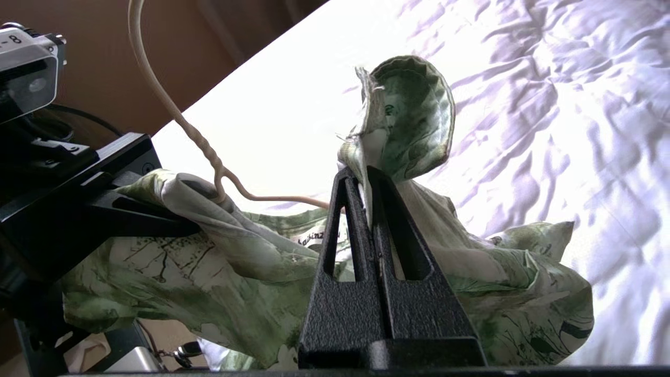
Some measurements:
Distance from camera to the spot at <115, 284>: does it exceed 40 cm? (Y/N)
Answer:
N
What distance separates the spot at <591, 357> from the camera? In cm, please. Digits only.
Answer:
37.5
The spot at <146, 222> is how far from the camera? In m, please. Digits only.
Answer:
0.212
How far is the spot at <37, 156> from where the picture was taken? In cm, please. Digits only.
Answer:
23.2
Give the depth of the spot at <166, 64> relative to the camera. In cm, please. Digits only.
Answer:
139.8
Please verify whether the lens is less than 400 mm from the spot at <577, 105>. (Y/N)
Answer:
N
